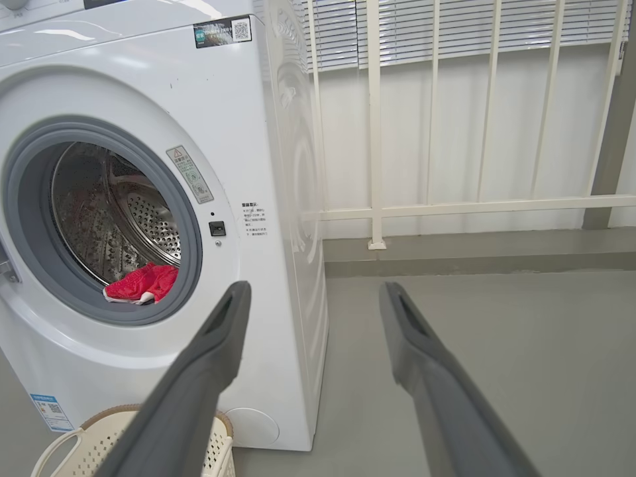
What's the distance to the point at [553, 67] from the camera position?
Maybe 1.14 m.
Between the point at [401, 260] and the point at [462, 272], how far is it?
I'd say 0.24 m.
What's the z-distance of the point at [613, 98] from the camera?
Approximately 1.21 m.
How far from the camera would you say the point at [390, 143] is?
Roughly 1.37 m from the viewpoint.
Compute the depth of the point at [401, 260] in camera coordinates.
That's 1.30 m.
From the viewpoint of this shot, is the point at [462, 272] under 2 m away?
Yes
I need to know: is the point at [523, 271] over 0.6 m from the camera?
Yes
